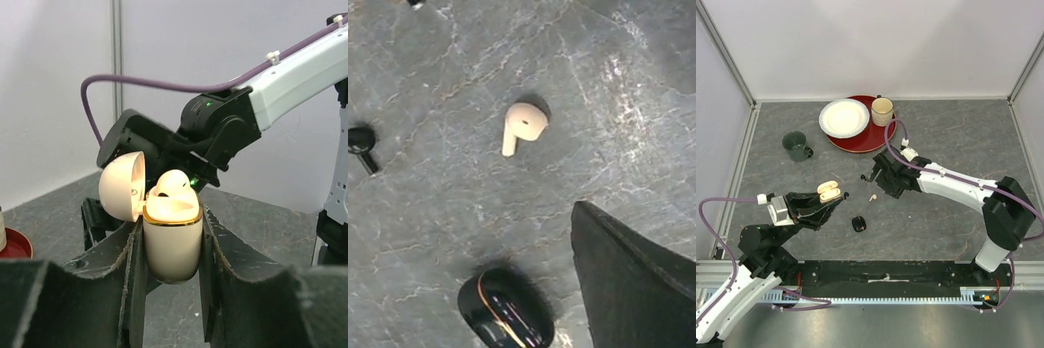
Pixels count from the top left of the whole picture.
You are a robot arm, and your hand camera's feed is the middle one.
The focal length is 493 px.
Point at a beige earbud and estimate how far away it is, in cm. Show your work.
Position in the image: (523, 127)
Edges: (504, 128), (542, 132)
Size in the image = √((542 - 504)² + (132 - 128)²) = 38 px
True size ≈ 1.6 cm
Distance = focal length · true size / size in the image = 493 · 1.6 / 38 = 20.8 cm
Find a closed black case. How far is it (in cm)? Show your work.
Position in the image: (505, 313)
Edges: (477, 336), (537, 291)
Size in the image = √((537 - 477)² + (336 - 291)²) = 75 px
True size ≈ 4.1 cm
Distance = focal length · true size / size in the image = 493 · 4.1 / 75 = 27.0 cm
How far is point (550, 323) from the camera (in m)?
0.263
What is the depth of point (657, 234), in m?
0.219
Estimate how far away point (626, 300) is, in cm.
10.1
